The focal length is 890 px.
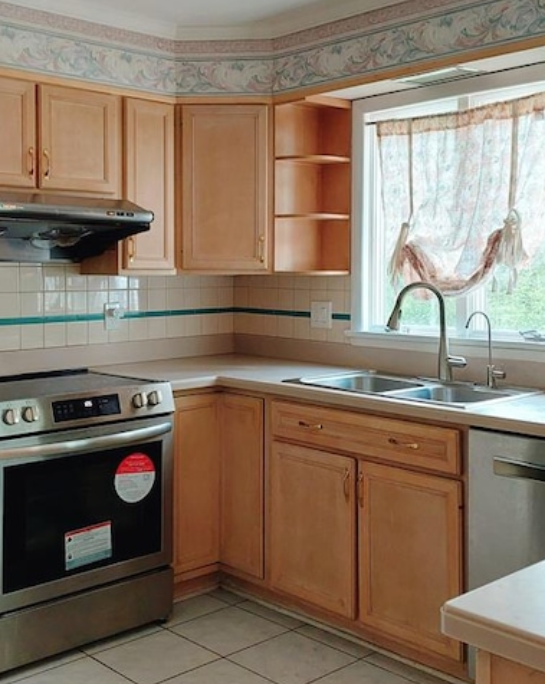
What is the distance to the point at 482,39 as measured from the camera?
315cm

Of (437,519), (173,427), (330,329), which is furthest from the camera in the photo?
(330,329)

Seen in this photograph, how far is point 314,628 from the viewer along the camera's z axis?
347 cm

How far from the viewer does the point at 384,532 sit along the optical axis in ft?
10.4

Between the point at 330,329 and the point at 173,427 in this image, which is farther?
the point at 330,329

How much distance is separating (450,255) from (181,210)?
1.20 m

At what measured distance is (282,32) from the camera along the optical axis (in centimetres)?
387

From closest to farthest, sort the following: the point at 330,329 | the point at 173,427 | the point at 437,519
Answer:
1. the point at 437,519
2. the point at 173,427
3. the point at 330,329

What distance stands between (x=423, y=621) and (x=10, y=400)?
159 centimetres

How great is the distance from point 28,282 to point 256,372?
106 centimetres

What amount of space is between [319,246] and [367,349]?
56cm

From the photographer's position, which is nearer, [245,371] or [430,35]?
[430,35]

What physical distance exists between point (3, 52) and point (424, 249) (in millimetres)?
1907

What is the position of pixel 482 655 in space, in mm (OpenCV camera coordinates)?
(296, 442, 1286)

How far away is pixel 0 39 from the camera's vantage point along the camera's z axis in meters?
3.36

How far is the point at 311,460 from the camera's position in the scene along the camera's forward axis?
3.42 meters

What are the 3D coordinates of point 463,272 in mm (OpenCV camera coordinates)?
(794, -292, 3708)

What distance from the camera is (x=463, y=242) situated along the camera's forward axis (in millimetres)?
3717

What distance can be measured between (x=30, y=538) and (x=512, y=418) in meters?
1.68

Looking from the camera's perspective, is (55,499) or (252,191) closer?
(55,499)

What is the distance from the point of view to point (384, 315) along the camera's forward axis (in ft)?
13.3

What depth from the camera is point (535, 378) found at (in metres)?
3.40

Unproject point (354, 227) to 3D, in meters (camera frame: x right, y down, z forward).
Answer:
(0.38, -0.53, 4.08)
